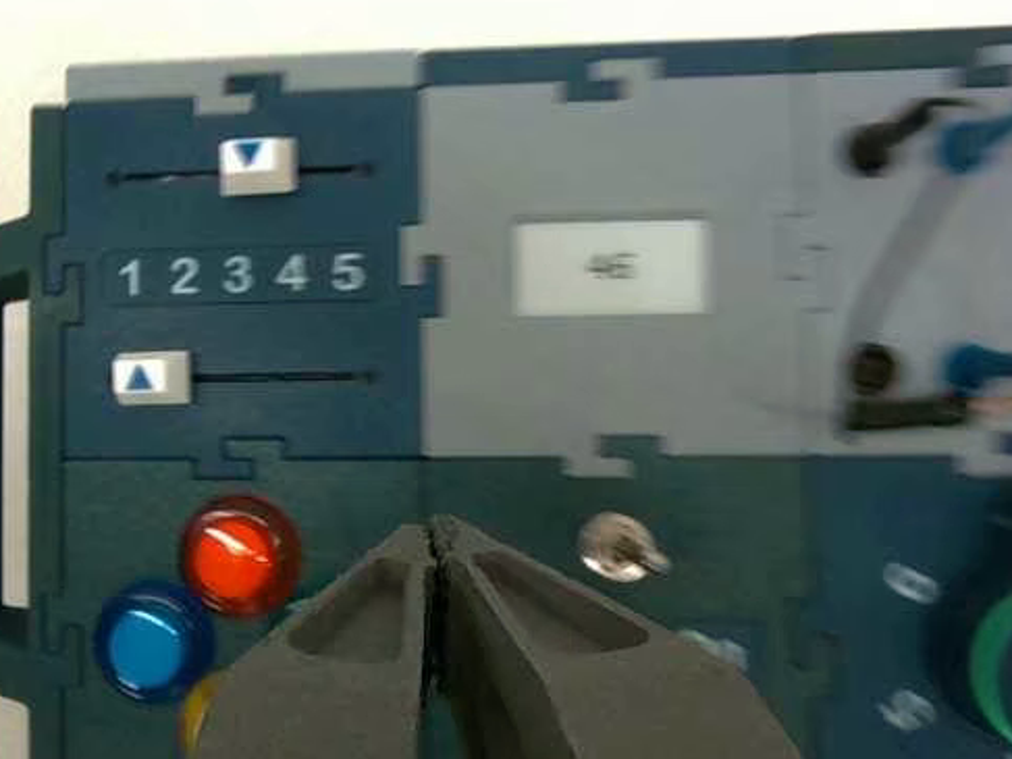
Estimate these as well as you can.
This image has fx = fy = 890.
Find the true width of the toggle switch. Use centimeters. Digits only.
2.0
In three-dimensional space, how far apart are the bottom slider at (150, 377) and the toggle switch at (622, 550)? Use centimeters. Digits only.
12.9
